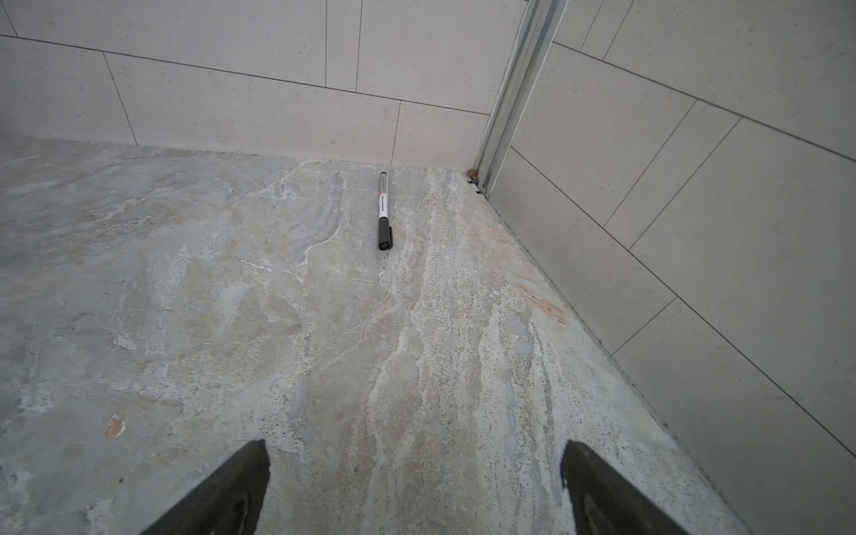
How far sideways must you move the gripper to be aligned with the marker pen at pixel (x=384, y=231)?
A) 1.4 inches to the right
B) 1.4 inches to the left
B
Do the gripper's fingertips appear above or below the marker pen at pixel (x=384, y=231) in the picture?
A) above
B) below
B
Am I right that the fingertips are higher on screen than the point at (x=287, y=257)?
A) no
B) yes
A
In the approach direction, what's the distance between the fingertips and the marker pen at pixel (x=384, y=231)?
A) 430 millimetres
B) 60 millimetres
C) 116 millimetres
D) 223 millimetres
D
